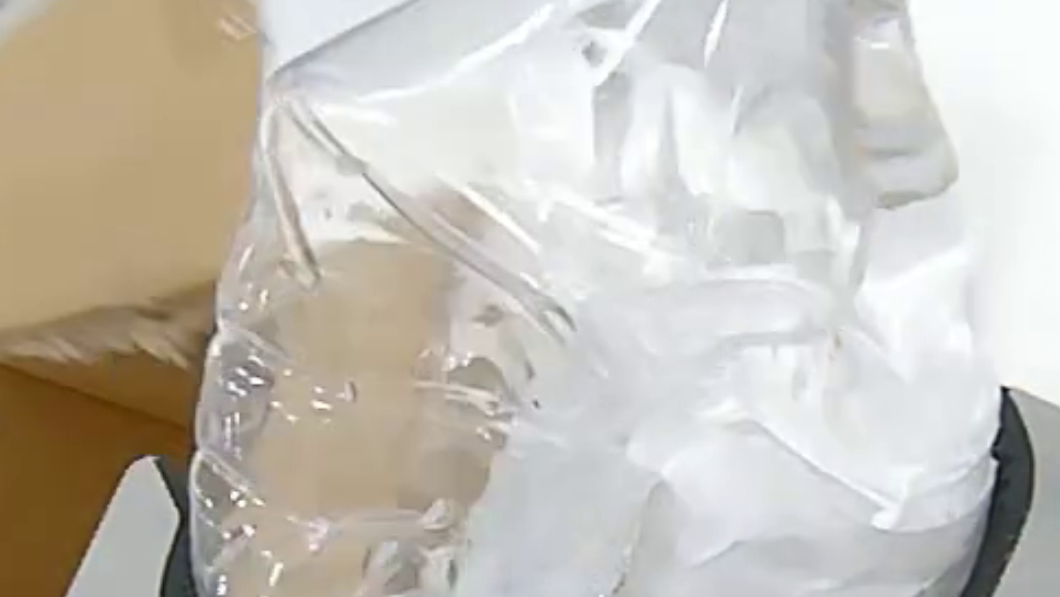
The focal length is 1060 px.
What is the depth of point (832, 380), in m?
0.084
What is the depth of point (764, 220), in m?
0.083
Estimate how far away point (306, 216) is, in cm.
8.9
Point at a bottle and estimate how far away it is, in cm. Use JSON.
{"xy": [648, 455], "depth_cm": 8.4}
